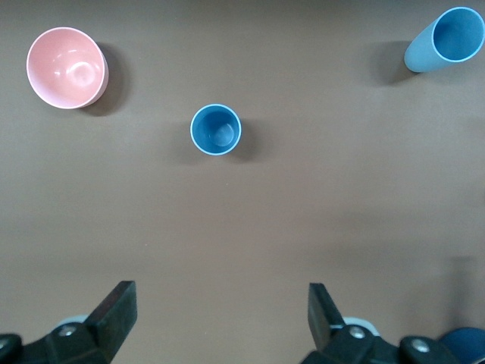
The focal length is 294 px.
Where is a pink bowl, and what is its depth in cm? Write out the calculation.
Location: (67, 68)
Edges: (68, 27), (68, 108)
Apparent size = 108 - 27 = 81 px
Real size ≈ 13.5 cm
Distance = focal length · real size / apparent size = 294 · 13.5 / 81 = 49.0 cm
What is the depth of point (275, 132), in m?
0.556
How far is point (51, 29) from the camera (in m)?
0.491
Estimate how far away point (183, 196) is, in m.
0.573
